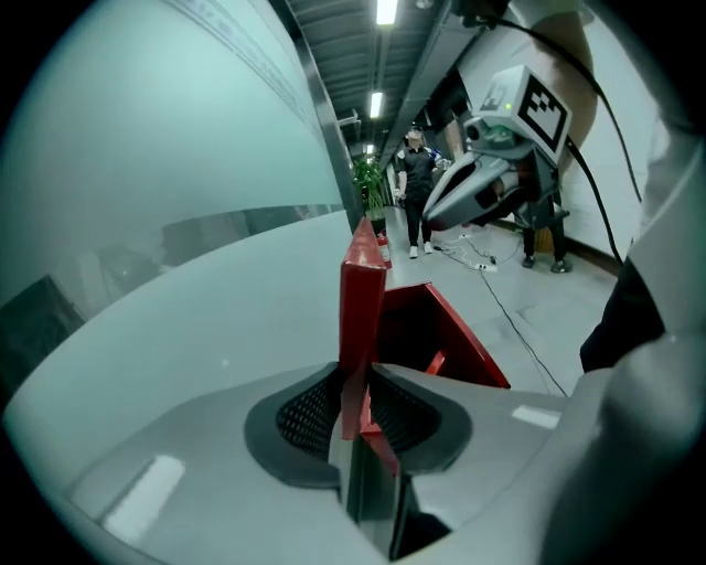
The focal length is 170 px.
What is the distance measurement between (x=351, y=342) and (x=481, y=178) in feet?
0.56

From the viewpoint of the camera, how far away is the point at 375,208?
148.34 inches

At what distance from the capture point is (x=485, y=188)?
109 mm

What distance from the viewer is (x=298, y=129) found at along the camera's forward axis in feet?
1.68

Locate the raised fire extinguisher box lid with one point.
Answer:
(363, 288)

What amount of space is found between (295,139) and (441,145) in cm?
545.8

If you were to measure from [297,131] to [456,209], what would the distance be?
2.291 ft

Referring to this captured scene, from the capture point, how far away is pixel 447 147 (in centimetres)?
353.3

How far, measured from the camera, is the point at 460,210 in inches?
5.32

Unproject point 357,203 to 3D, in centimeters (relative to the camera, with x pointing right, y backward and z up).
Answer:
(4.0, -133.1, 64.1)

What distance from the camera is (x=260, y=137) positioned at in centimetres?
27.1

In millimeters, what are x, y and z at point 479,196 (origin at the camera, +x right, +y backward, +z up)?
(111, -117, 73)

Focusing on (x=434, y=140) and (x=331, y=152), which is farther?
(x=434, y=140)

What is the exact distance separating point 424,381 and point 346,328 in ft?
0.16

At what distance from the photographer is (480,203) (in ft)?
0.40

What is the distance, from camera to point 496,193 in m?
0.11
